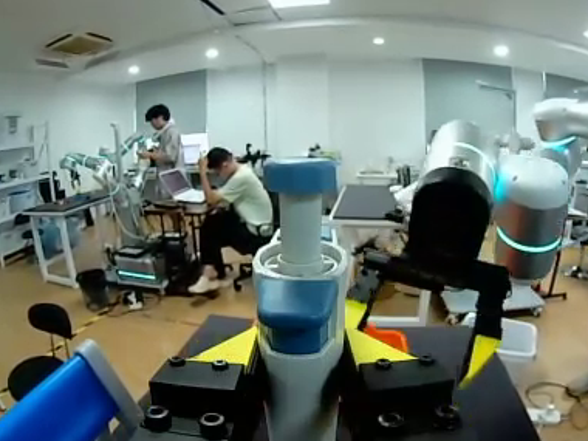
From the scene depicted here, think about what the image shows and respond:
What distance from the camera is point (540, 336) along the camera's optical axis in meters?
1.618

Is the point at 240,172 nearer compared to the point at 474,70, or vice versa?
the point at 240,172

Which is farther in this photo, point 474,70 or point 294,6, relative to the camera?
point 474,70

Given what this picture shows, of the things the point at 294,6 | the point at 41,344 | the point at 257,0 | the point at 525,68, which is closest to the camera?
the point at 41,344

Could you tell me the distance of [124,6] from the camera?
2329 millimetres

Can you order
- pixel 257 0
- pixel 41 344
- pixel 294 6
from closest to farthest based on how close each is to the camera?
pixel 41 344 < pixel 257 0 < pixel 294 6

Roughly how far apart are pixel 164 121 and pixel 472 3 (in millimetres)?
3331

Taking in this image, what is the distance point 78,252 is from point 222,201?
8.124ft

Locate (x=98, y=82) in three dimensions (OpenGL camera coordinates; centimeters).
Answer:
(-353.1, 242.9, -475.5)

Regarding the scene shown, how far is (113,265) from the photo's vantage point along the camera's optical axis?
2706mm

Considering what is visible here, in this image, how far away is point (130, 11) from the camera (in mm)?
2474

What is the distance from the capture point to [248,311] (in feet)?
7.490

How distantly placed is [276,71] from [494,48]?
3.442 metres

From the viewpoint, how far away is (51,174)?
3.780 metres

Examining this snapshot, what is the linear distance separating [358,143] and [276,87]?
1627 mm

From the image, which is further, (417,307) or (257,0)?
(257,0)

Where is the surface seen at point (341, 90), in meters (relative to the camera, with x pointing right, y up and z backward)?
(0.755, 2.077, -4.934)

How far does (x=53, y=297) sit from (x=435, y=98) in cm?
577.3

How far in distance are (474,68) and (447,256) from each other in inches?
225.63

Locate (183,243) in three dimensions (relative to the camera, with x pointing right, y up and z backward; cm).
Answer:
(-95.7, -20.7, -273.5)

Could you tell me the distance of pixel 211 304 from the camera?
240.0 cm

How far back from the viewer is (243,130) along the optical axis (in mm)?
5441

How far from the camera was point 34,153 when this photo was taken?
11.898 ft
